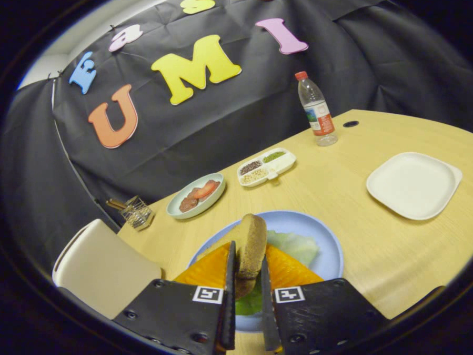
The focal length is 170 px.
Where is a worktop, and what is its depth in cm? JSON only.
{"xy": [348, 186], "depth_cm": 25.5}
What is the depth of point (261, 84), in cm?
67.1
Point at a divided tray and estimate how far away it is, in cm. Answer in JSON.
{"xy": [267, 166], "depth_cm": 45.2}
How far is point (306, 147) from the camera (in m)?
0.514
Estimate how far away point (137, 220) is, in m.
0.426
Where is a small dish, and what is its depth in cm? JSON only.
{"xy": [198, 194], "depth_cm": 45.8}
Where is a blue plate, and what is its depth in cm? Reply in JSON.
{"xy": [327, 249], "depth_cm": 15.3}
